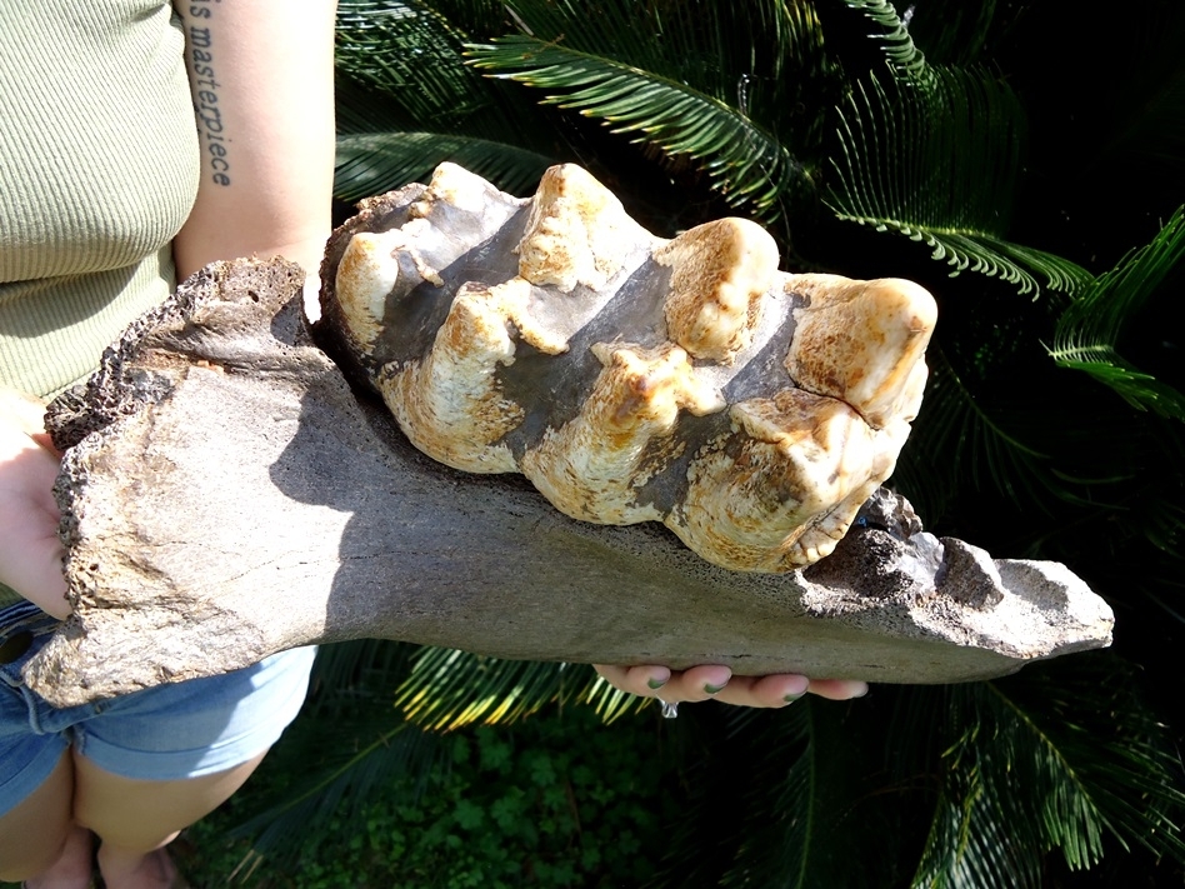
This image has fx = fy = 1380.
the worn tooth crown at (633, 359) real width:
0.097 meters
the worn tooth crown at (633, 359)/the green palm leaf at (656, 115) closer to camera:
The worn tooth crown
the worn tooth crown at (633, 359) length:
0.193 meters
straight-line distance the worn tooth crown at (633, 359) to the green palm leaf at (656, 115):
0.422 meters
